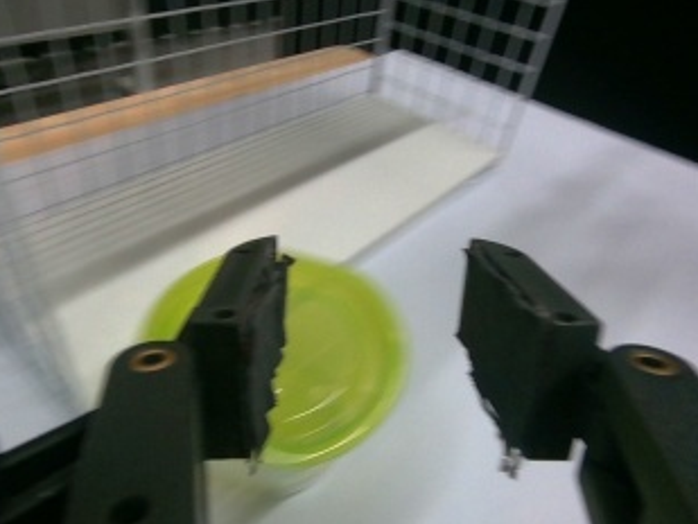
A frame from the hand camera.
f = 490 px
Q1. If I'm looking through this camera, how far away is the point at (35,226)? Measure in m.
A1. 0.290 metres

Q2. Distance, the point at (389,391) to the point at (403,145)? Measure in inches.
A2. 11.7 inches

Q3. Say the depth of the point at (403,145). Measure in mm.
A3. 439 millimetres

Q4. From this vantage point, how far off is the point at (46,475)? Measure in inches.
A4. 2.3 inches

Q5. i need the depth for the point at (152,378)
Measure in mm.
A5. 66 millimetres

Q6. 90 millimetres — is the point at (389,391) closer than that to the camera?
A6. no

